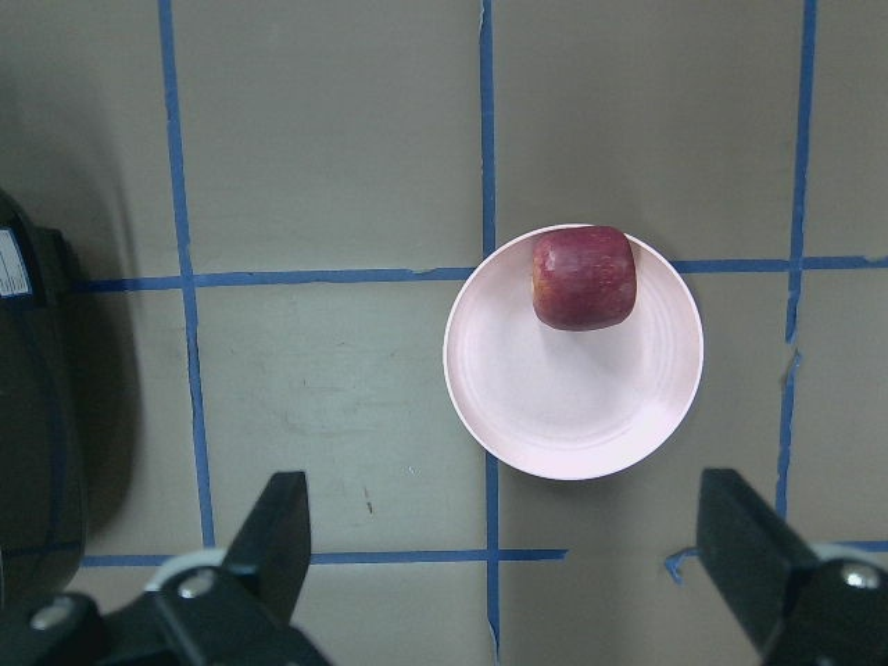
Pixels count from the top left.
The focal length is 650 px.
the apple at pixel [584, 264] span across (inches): 2.7
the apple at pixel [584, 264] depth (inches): 17.1
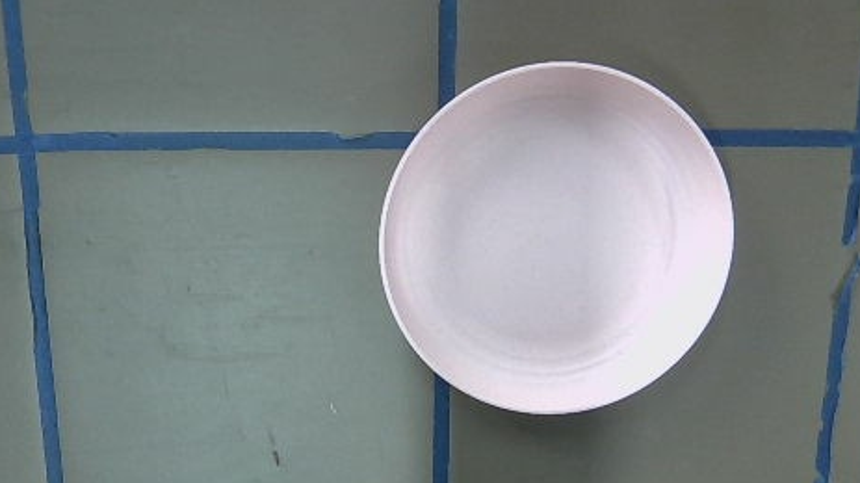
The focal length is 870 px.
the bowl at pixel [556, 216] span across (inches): 7.7
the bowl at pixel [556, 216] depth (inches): 19.7
